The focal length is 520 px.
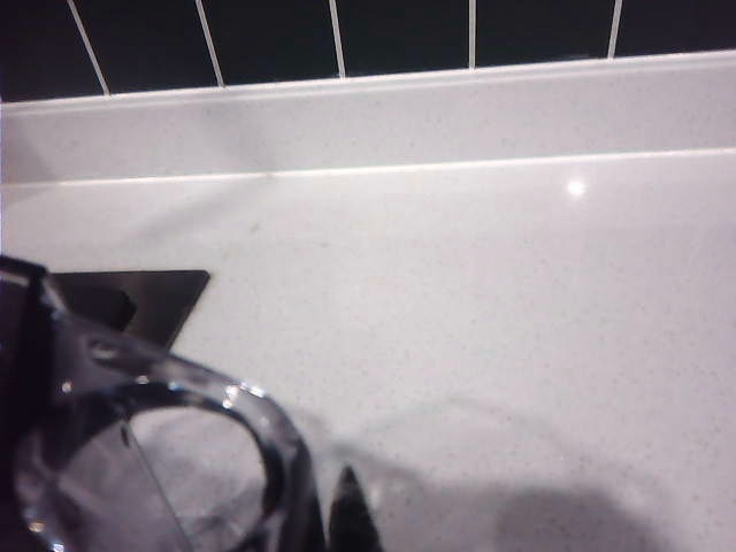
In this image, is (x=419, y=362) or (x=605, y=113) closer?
(x=419, y=362)

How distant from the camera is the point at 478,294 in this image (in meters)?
0.233

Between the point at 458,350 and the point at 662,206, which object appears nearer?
the point at 458,350

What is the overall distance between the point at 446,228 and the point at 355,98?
10.1 cm

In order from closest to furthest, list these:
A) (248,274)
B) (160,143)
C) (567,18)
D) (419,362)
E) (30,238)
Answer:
(419,362) < (248,274) < (567,18) < (30,238) < (160,143)

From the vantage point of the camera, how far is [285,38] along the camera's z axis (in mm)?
310

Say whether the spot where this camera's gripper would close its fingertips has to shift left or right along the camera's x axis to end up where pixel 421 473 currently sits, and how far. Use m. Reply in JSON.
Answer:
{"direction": "right", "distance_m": 0.024}

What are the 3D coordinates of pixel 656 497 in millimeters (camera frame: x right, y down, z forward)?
(82, 65, 152)

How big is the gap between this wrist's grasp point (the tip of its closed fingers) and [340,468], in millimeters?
79

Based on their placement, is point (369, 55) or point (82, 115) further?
point (82, 115)

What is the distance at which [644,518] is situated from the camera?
0.148 m

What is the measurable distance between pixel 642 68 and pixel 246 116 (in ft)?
0.762

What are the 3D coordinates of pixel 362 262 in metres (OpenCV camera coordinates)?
(-0.006, -0.006, 0.262)

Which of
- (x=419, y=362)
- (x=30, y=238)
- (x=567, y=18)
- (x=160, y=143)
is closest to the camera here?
(x=419, y=362)

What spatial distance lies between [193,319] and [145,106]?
167 mm

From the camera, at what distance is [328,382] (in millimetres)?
201

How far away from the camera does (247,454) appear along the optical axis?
0.179 metres

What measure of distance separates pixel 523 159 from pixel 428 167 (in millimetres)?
59

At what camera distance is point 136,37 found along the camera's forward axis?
318 millimetres

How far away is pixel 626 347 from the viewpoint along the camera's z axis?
0.656 ft

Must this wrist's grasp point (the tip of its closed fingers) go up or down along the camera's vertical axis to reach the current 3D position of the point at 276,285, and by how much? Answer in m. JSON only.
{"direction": "up", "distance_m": 0.032}

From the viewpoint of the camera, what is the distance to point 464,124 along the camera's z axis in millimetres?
317

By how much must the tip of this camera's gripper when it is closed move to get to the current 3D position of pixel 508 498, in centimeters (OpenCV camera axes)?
(4.9, 3.0, 6.1)

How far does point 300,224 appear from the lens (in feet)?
0.979

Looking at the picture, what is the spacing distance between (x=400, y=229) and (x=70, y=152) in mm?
237

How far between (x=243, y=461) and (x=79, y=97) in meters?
0.288

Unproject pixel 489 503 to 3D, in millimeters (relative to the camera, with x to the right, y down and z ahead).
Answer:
(34, 68, 156)
